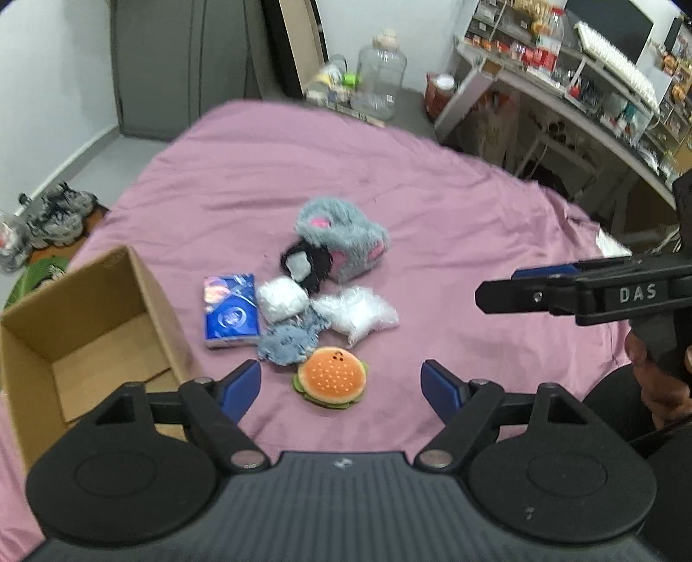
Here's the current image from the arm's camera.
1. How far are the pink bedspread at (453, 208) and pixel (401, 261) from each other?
170mm
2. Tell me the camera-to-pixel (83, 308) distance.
220mm
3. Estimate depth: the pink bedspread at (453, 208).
479mm
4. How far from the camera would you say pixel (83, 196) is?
829mm
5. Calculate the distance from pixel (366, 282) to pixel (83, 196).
1095mm
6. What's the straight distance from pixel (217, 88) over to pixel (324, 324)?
1203mm
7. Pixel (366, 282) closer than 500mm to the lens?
yes
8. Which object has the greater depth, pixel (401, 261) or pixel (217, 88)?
pixel (217, 88)
